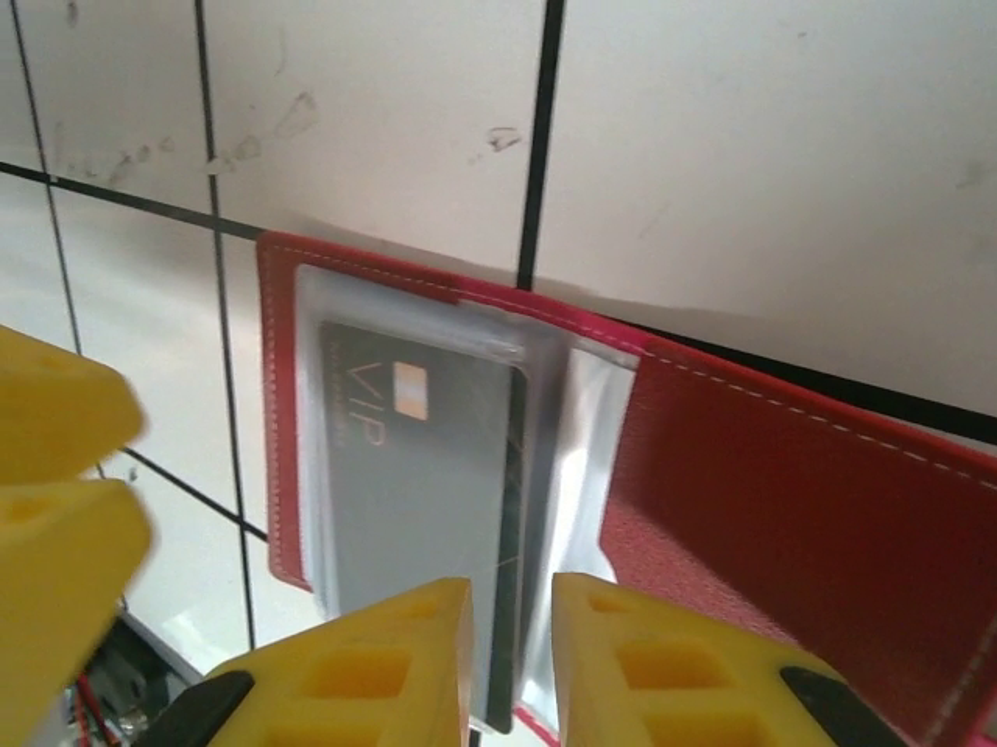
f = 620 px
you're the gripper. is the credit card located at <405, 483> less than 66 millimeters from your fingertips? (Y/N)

Y.

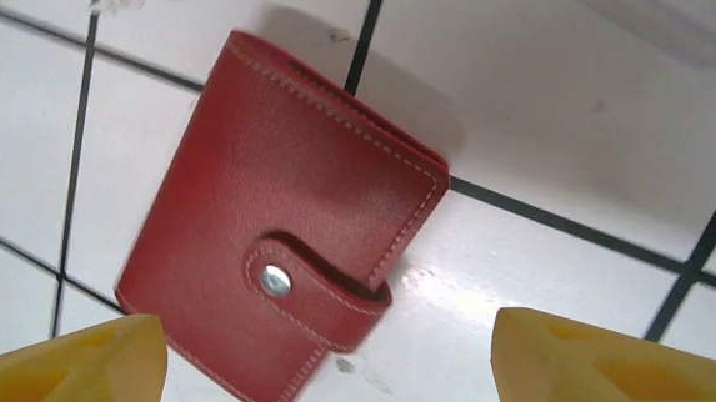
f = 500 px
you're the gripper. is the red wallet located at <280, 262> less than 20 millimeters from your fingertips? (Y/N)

N.

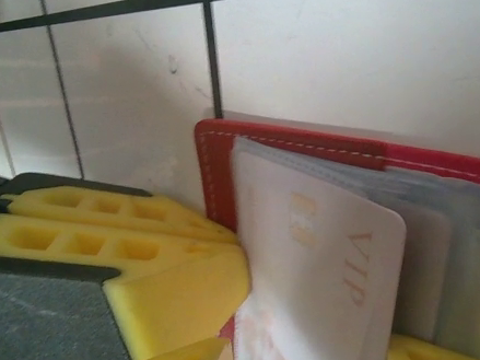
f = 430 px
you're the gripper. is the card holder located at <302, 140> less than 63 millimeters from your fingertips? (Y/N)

Y.

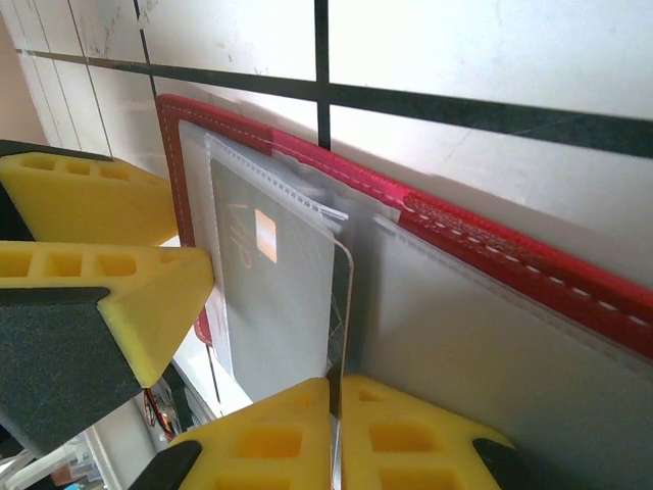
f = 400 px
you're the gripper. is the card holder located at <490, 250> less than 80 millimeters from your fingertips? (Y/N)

Y.

